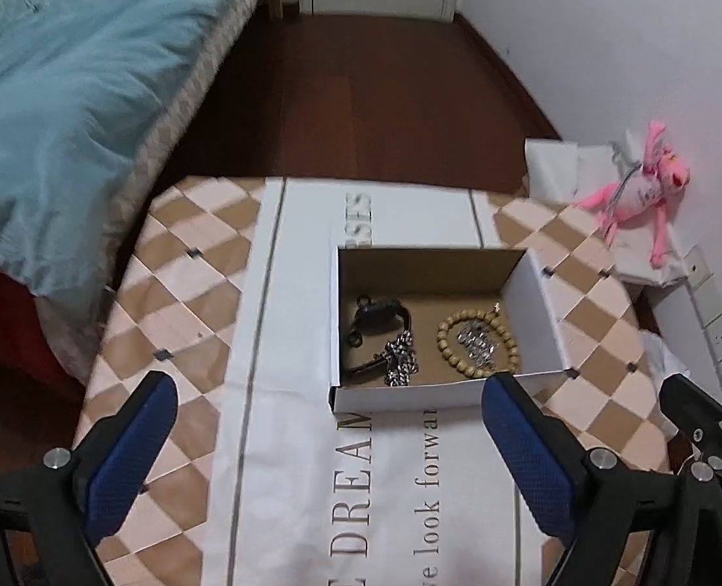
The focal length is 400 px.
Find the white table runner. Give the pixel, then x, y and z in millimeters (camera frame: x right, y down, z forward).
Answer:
[377,503], at (15, 164, 281)

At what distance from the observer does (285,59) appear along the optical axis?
5.028 ft

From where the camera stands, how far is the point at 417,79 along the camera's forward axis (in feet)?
4.932

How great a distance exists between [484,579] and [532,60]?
167.2cm

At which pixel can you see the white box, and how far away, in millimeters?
(409,399), 290 millimeters

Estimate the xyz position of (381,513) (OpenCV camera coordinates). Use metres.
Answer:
(0.019, 0.172, 0.277)

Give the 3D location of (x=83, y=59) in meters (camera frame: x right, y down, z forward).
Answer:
(-0.373, -0.313, 0.374)

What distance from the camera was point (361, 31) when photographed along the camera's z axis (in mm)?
1781

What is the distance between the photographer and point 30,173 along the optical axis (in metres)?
0.283

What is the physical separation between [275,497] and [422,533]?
11.8 cm

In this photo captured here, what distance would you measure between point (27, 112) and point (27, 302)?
0.224 m

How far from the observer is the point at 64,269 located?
318 millimetres

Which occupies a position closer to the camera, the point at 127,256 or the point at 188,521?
the point at 188,521

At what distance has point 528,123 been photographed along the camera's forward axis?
1.398m

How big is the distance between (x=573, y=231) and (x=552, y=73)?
43.94 inches

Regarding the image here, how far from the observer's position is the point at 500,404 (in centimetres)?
11.0

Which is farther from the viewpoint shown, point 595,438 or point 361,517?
point 595,438

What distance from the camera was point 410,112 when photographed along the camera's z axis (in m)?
1.343

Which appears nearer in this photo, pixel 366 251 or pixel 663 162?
pixel 366 251
